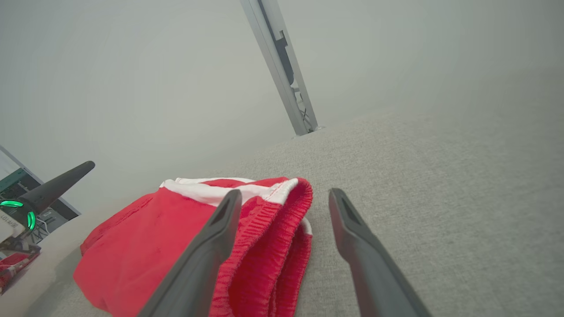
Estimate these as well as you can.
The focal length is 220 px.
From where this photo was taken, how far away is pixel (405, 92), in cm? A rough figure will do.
56 cm or so.
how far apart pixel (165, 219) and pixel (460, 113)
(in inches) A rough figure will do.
Somewhere around 14 in.
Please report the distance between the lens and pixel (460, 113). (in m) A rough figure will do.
Estimated at 0.23 m.
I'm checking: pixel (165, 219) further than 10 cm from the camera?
Yes.
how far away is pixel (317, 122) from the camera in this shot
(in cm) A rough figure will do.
The camera is 64 cm from pixel (317, 122).
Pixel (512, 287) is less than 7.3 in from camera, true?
Yes.
